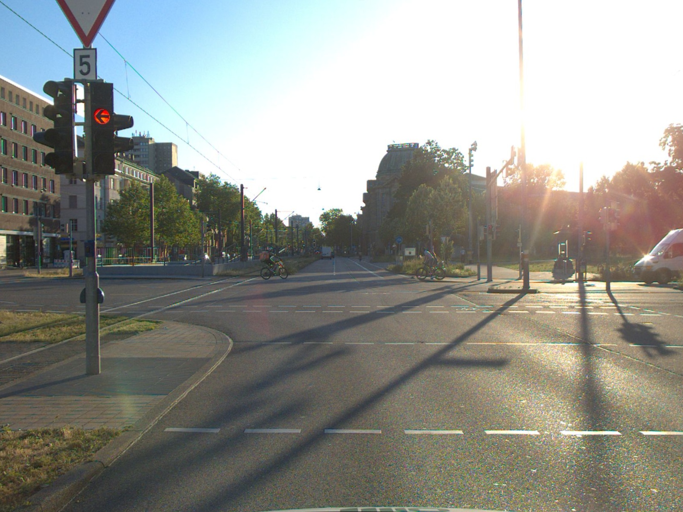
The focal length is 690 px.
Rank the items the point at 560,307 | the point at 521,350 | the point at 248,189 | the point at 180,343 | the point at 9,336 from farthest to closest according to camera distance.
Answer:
the point at 248,189 → the point at 560,307 → the point at 9,336 → the point at 180,343 → the point at 521,350

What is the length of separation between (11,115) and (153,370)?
269ft

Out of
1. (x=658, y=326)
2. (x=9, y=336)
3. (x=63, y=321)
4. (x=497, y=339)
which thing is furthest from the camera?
(x=63, y=321)

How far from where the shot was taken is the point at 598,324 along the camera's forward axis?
49.7ft

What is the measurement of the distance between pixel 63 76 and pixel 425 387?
563 centimetres

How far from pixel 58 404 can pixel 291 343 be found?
518cm

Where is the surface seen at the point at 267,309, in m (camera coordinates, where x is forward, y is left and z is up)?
(18.56, 1.98, -1.38)

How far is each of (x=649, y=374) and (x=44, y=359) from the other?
27.6ft

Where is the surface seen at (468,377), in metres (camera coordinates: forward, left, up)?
(8.52, -1.58, -1.44)

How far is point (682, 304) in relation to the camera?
2061 cm

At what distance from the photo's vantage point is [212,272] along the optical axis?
44.8m

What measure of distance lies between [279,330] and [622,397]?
7705 mm

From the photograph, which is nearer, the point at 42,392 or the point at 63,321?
the point at 42,392

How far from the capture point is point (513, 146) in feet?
109

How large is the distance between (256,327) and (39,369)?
5.47 metres

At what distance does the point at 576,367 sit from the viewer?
9.29 m

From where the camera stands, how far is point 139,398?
721 cm

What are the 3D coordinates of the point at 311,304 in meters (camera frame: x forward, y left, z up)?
(20.66, 0.90, -1.37)

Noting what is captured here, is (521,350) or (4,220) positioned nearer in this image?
(521,350)

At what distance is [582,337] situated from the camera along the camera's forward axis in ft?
41.7

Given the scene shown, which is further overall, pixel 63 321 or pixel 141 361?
pixel 63 321

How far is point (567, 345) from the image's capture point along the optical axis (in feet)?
38.1

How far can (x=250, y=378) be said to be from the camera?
8390mm
